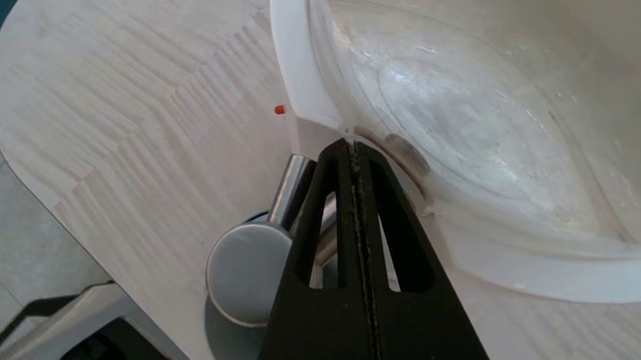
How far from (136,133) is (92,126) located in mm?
41

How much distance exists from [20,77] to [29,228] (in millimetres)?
908

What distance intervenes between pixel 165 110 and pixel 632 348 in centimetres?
43.4

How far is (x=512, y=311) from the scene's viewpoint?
36.0cm

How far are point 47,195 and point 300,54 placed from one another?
13.03 inches

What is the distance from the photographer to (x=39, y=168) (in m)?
0.379

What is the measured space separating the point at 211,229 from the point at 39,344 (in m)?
0.720

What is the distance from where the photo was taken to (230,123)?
0.388 metres

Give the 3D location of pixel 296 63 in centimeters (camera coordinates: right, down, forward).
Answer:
(-0.8, -3.8, 14.2)

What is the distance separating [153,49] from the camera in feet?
1.317

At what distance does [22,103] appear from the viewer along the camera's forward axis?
39.1 centimetres

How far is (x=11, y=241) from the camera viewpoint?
1.124 metres

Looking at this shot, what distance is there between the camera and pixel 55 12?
1.339 feet

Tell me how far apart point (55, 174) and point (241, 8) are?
224 mm

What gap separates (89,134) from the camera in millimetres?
385

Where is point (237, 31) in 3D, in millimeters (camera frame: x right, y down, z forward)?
(-78, -137, 406)

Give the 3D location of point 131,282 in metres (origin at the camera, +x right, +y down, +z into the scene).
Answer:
(-0.157, 0.084, 0.360)

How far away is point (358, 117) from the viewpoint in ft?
0.457
